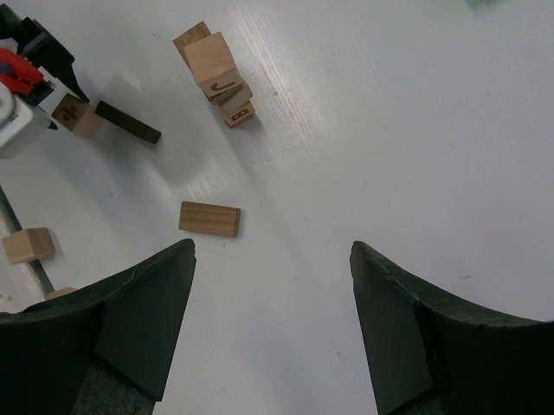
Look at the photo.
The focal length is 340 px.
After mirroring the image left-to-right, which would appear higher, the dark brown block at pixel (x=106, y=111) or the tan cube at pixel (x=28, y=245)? The dark brown block.
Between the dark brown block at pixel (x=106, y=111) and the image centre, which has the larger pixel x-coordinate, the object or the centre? The centre.
